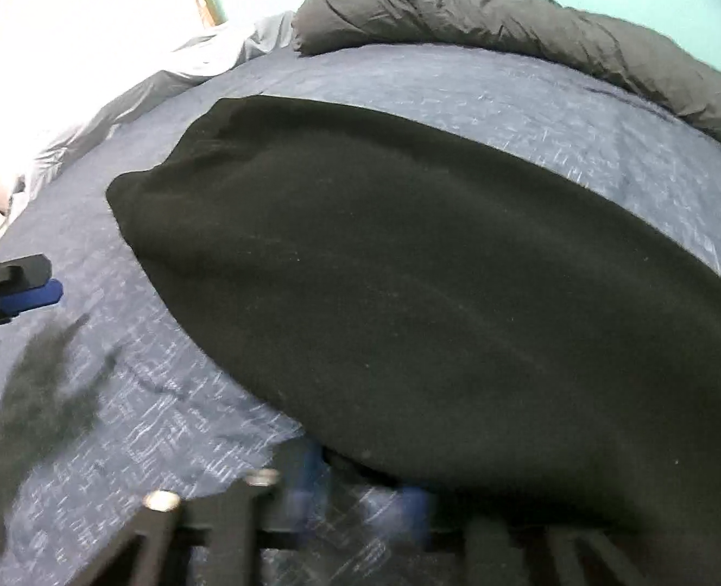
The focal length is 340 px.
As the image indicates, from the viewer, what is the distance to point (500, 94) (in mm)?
349

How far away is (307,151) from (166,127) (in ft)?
1.578

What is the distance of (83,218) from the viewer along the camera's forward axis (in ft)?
1.028

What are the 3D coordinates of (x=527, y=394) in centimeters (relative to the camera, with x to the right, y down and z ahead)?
(5.3, 3.1, 9.2)

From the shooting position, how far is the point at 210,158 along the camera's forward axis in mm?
237

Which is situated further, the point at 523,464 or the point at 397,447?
the point at 397,447

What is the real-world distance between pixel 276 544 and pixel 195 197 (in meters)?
0.219

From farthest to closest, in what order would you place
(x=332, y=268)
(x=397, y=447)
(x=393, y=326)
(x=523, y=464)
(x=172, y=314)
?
1. (x=172, y=314)
2. (x=332, y=268)
3. (x=393, y=326)
4. (x=397, y=447)
5. (x=523, y=464)

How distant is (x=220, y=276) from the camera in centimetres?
16.4

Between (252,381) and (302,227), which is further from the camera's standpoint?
(302,227)

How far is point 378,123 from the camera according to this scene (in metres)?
0.207

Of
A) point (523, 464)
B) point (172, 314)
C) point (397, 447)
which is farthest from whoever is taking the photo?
point (172, 314)

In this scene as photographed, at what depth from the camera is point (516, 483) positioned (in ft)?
0.221

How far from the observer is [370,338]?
0.401ft

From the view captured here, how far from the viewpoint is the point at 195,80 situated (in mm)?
740

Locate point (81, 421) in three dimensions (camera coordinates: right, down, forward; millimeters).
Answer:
(-180, 76, 143)

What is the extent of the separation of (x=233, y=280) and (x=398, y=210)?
3.57 inches

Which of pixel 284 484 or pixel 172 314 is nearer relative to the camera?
pixel 284 484

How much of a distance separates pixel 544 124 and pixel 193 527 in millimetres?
408

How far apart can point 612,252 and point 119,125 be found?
3.258 ft

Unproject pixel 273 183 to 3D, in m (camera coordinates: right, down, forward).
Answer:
(-0.055, -0.070, 0.198)

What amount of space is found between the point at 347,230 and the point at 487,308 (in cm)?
7.7

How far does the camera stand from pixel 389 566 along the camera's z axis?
9.2cm
